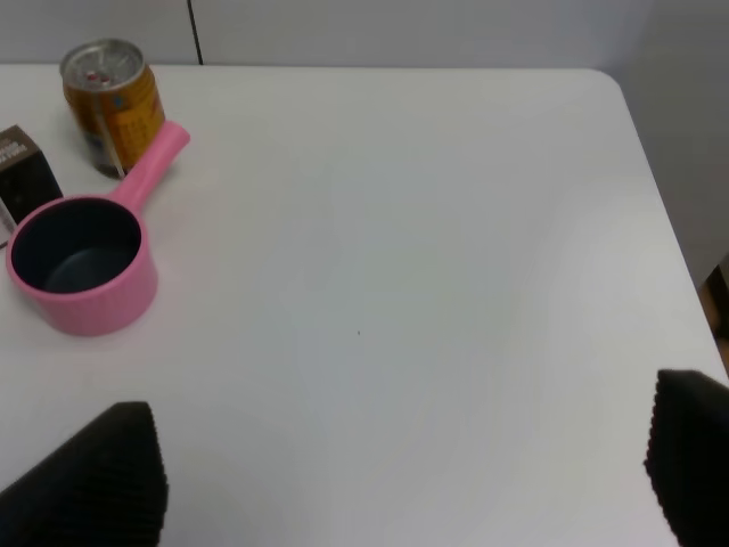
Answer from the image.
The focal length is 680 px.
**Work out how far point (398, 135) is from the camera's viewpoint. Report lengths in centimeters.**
54.1 centimeters.

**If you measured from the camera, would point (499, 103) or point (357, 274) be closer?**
Point (357, 274).

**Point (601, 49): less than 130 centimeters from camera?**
Yes.

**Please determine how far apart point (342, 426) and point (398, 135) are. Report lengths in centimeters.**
25.0 centimeters.

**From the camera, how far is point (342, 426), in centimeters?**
39.2 centimeters.

